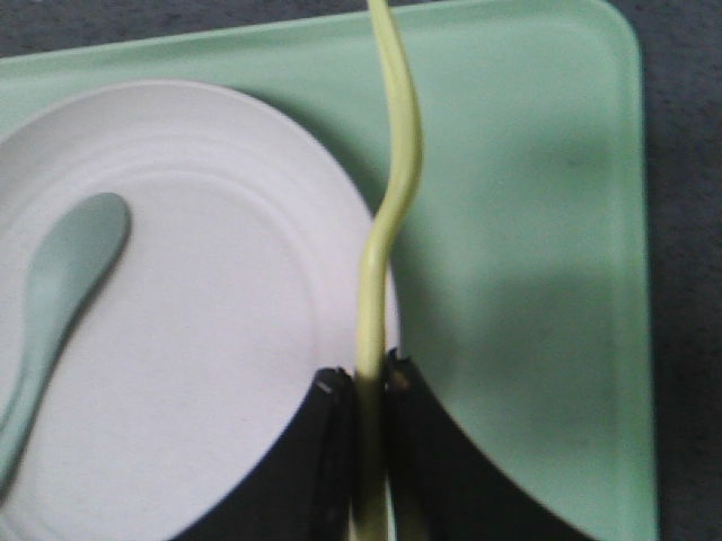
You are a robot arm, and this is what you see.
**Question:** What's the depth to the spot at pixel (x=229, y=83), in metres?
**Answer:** Roughly 0.249 m.

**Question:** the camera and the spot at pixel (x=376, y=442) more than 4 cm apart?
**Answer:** Yes.

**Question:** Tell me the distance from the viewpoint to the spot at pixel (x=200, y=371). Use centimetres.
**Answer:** Roughly 23.0 cm.

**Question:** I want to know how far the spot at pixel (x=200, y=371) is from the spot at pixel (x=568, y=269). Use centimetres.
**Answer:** Roughly 15.0 cm.

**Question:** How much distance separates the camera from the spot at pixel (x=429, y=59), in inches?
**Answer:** Roughly 9.1 in.

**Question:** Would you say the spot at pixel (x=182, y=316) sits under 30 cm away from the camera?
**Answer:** Yes.

